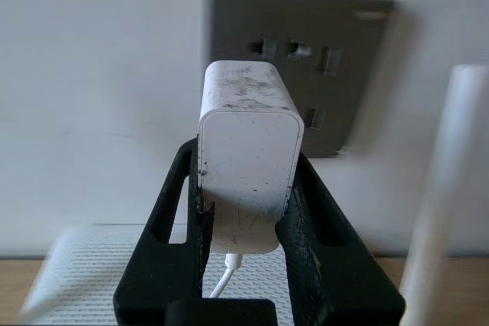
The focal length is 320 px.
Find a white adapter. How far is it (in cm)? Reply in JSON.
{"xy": [251, 124], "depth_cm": 8.7}
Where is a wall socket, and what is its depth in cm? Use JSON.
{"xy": [311, 34], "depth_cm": 15.0}
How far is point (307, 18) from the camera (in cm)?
14.6
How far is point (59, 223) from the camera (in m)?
0.23
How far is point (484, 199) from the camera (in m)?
0.23
